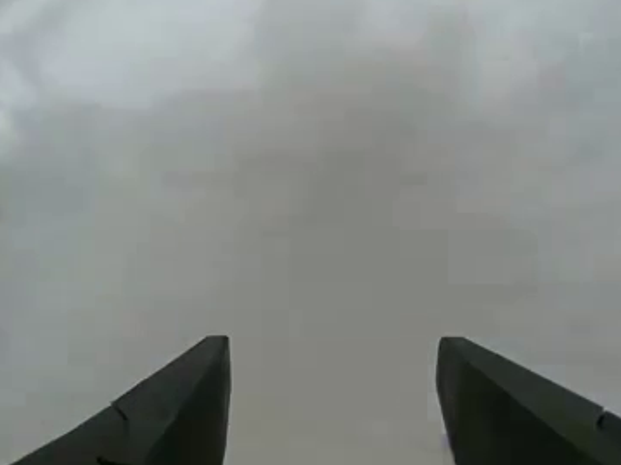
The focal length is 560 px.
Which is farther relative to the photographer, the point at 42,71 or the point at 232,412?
the point at 232,412

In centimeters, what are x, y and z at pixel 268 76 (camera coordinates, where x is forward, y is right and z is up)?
(17.6, -1.3, 4.8)

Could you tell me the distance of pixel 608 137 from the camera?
0.185m

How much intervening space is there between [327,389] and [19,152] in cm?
14.0

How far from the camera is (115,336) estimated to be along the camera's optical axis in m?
0.206

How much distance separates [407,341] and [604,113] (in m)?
0.098

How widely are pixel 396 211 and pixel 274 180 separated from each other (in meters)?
0.043

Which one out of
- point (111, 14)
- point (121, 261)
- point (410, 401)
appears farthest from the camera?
point (410, 401)

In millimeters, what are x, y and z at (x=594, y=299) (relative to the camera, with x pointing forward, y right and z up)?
(204, 100, -24)

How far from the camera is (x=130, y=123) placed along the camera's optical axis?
0.180m

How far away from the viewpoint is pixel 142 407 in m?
0.072

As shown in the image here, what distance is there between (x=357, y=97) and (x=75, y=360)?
0.143 m

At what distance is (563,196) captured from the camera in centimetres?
19.1

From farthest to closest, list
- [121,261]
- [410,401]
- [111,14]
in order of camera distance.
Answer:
[410,401], [121,261], [111,14]

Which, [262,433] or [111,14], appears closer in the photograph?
[111,14]

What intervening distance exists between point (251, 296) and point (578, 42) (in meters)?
0.131

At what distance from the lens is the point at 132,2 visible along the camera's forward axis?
0.168 meters

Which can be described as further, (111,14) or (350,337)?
(350,337)

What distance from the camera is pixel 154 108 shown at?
17.8 cm

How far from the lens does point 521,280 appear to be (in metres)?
0.201

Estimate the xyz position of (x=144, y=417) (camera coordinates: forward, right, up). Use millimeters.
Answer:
(69, -21, -24)

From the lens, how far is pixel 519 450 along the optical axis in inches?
2.92

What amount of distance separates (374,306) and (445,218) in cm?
4.0
